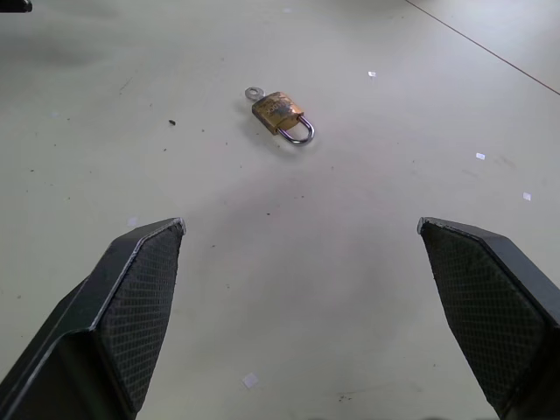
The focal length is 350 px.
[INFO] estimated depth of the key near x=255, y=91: 0.222 m
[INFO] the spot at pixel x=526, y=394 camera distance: 0.061 m
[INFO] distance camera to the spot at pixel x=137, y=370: 0.067 m
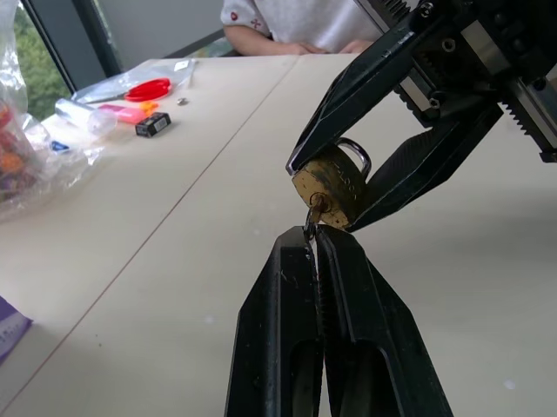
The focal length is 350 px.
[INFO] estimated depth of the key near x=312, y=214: 0.113 m
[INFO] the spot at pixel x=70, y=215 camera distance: 0.350 m
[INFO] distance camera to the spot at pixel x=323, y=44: 0.758 m
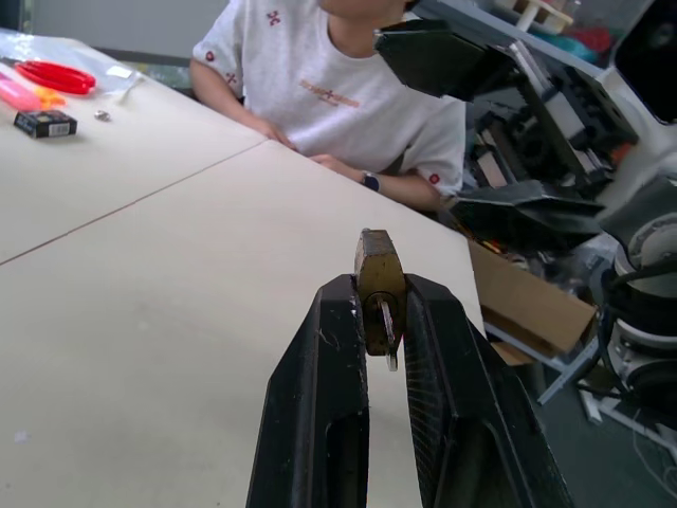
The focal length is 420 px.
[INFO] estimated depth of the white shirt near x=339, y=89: 0.769 m
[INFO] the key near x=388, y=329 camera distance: 0.088 m
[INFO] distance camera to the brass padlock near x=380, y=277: 0.095 m
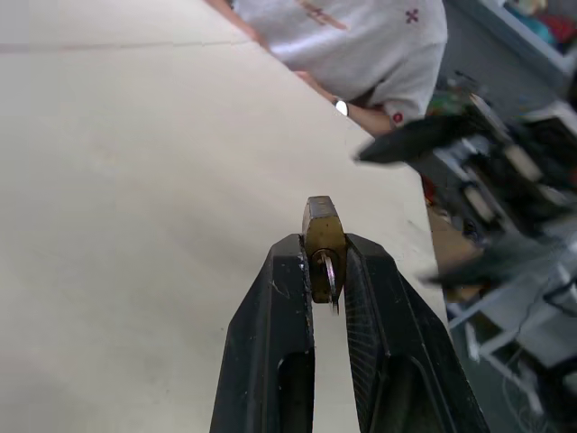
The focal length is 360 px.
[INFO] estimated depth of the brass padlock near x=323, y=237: 0.093 m
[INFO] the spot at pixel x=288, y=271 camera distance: 0.075 m
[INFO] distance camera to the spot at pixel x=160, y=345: 0.137 m
